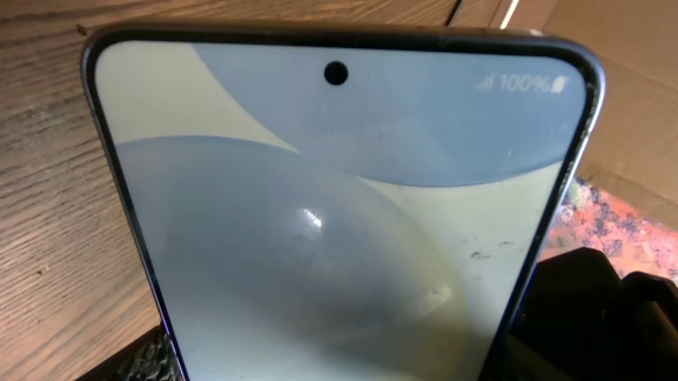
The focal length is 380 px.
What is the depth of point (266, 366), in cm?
8.9
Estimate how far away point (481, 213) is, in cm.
6.6
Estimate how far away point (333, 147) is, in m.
0.061
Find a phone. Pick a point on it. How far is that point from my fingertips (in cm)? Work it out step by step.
Where the fingertips would meet: pixel (335, 347), depth ≈ 9.5 cm
Phone: pixel (342, 159), depth ≈ 6.2 cm
Forward = object depth − fingertip depth = 6.2 − 9.5 = -3.3 cm
Right of the fingertips ≈ 0.1 cm
Down from the fingertips ≈ -4.2 cm
Straight-line distance = √(forward² + right² + down²) = √((-3.3)² + 0.1² + (-4.2)²) = 5.3 cm
